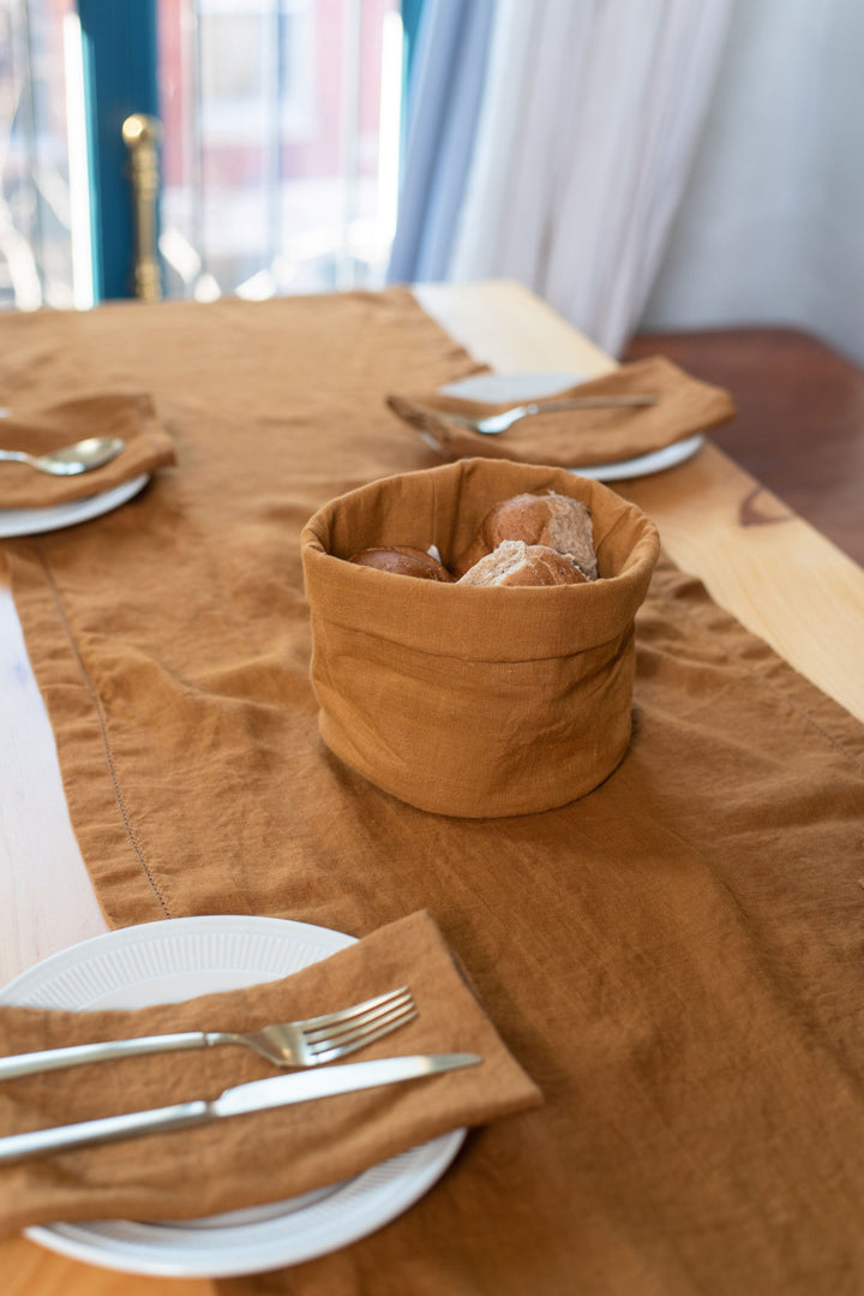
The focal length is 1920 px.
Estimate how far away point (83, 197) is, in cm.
247.7
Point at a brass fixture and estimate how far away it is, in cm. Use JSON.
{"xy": [144, 201], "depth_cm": 245.7}
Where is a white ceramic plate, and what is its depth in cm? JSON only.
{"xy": [549, 389], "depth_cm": 146.3}
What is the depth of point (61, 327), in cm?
159.0
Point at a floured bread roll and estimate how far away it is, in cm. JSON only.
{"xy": [537, 530], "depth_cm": 107.1}
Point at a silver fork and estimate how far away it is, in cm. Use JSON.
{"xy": [539, 408], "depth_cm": 140.2}
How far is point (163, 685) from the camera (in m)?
1.12
